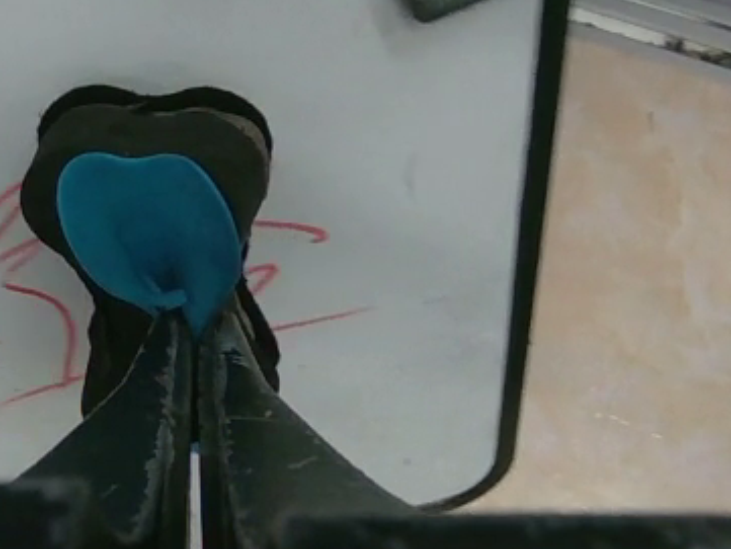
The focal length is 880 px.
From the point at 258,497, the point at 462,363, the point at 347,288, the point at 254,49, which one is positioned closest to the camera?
the point at 258,497

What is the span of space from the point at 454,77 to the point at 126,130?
0.083m

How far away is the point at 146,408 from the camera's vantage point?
9.9 centimetres

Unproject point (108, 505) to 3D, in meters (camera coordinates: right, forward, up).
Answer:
(-0.022, 0.072, -0.020)

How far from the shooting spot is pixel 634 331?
31.9 cm

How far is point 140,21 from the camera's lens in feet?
0.495

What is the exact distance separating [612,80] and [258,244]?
0.210m

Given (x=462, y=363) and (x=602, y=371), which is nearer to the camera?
(x=462, y=363)

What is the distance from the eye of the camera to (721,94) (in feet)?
1.164

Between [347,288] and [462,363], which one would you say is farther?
[462,363]

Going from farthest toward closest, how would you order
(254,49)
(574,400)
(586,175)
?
(586,175) → (574,400) → (254,49)

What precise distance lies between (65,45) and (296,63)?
0.146ft

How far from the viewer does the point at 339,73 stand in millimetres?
173

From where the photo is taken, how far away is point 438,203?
0.202 metres

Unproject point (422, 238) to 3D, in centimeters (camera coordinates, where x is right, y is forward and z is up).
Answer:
(1.2, 20.6, 0.9)

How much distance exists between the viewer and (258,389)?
0.110m

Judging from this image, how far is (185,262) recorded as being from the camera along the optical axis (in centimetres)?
12.0

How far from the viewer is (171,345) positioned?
122mm

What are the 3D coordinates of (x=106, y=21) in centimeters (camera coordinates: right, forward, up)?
(-4.6, 14.8, 4.5)

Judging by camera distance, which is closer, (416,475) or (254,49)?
(254,49)

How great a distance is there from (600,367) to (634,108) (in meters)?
0.102

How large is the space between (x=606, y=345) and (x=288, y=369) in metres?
0.141

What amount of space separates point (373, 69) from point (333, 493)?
0.367 ft
